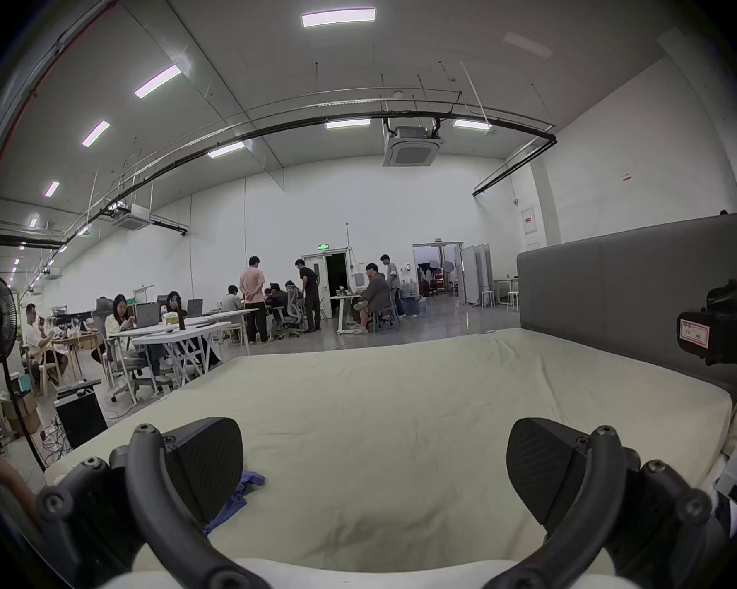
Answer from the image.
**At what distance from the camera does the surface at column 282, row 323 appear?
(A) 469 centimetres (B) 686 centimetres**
(A)

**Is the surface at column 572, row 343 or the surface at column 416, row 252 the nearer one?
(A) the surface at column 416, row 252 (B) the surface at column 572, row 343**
(B)

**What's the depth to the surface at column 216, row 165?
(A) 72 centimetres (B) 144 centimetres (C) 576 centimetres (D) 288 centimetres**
(C)

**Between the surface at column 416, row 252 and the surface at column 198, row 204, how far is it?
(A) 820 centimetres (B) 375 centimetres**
(A)

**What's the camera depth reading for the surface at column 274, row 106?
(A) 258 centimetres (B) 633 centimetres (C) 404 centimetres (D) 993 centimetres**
(C)

